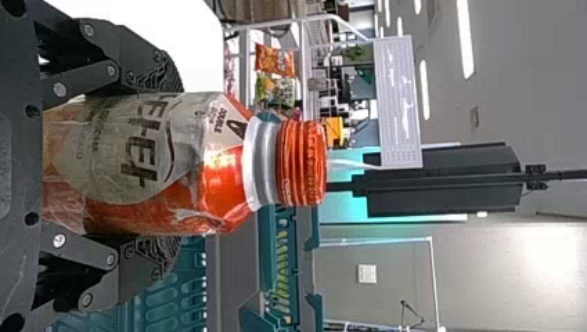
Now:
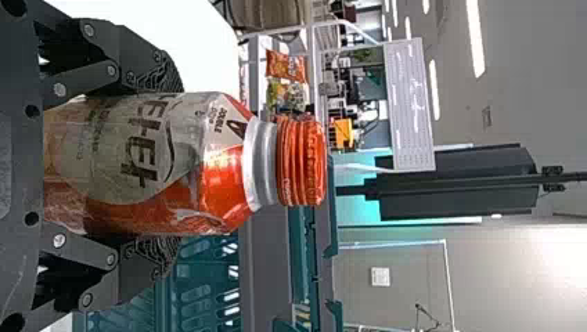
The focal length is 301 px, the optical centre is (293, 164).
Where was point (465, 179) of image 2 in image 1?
[452, 176]
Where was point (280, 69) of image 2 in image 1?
[269, 64]
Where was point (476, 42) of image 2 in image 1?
[466, 43]
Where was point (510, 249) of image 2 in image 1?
[494, 247]
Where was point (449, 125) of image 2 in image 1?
[438, 124]
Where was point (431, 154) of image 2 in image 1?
[418, 151]
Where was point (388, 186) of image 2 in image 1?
[376, 182]
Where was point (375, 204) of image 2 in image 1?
[363, 200]
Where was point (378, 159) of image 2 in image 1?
[366, 156]
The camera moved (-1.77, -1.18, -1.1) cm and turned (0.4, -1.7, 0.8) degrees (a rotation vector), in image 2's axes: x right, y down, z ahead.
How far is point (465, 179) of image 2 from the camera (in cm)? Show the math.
In image 1: (452, 176)
Lens distortion: small
Corrected for the turn = (452, 176) rotated by (-0.4, 1.7, -0.8) degrees = (464, 176)
Shift in y = 176 − 179 = -3 px, too small to triangulate
Estimated depth ≈ 137.3 cm
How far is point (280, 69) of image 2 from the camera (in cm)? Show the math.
In image 1: (269, 64)
Lens distortion: small
Corrected for the turn = (269, 64) rotated by (-0.4, 1.7, -0.8) degrees = (277, 67)
Shift in x = 277 − 280 = -3 px, too small to triangulate
Estimated depth ≈ 160.2 cm
